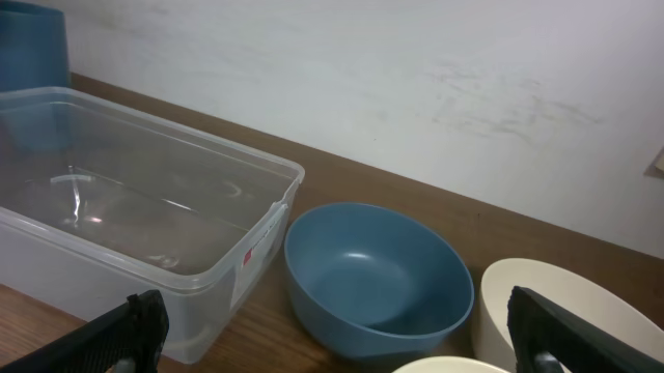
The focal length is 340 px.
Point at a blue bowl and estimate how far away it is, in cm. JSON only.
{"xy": [381, 291], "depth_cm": 35.0}
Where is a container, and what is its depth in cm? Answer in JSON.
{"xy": [146, 203], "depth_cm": 39.3}
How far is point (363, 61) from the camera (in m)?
0.569
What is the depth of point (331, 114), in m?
0.623
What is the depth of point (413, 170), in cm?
62.7
